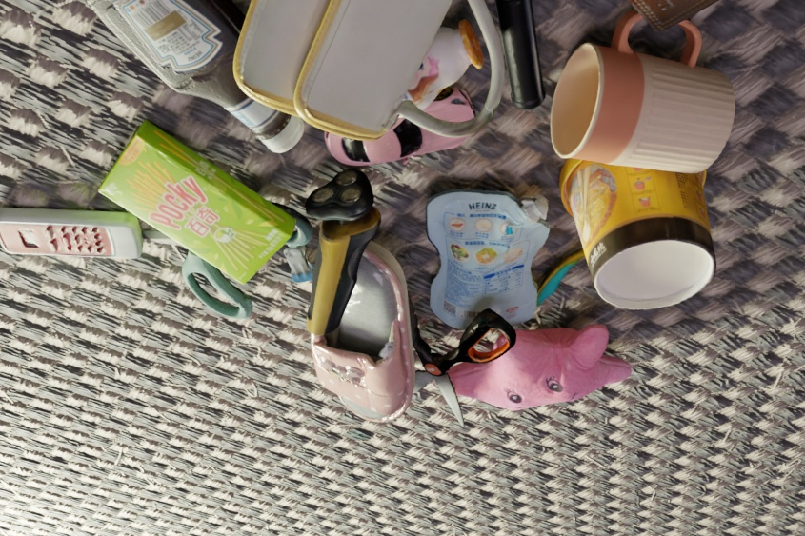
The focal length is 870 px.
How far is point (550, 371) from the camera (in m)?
0.90
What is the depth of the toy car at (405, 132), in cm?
70.1
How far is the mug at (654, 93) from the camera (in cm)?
64.3
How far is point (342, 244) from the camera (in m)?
0.75
